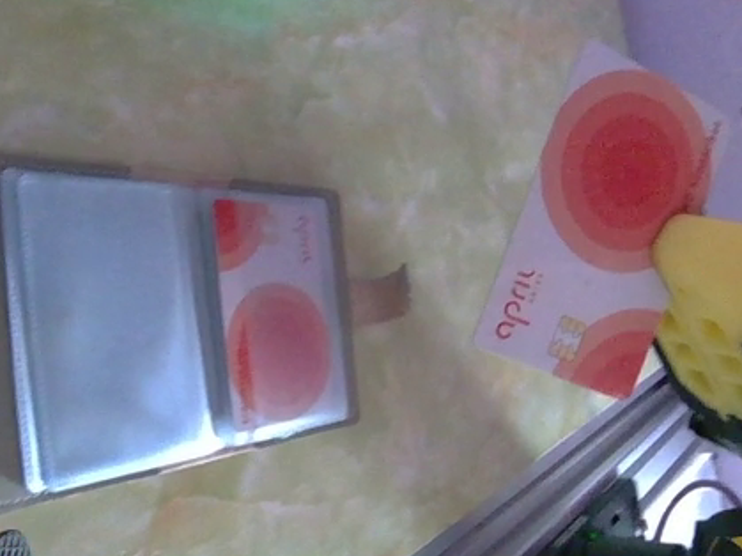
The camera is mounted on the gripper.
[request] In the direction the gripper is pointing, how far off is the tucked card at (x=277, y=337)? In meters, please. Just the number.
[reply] 0.161
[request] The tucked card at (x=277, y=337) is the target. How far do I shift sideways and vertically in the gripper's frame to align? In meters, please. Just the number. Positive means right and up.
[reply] -0.037, -0.069
